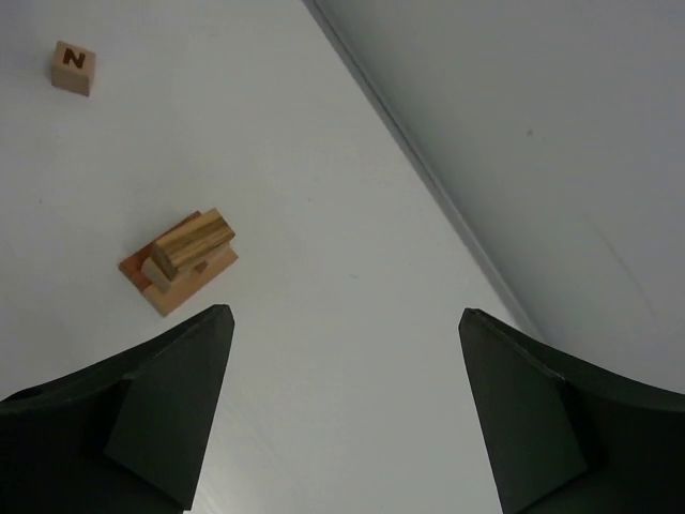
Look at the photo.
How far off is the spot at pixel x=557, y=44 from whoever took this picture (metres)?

0.501 metres

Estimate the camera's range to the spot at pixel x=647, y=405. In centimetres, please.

6.7 centimetres

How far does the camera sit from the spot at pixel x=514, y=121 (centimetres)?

57.6 centimetres

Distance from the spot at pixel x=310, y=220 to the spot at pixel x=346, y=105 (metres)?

0.200 metres

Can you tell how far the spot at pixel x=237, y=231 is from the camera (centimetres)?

43.9 centimetres

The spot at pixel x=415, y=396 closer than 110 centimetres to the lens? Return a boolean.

true

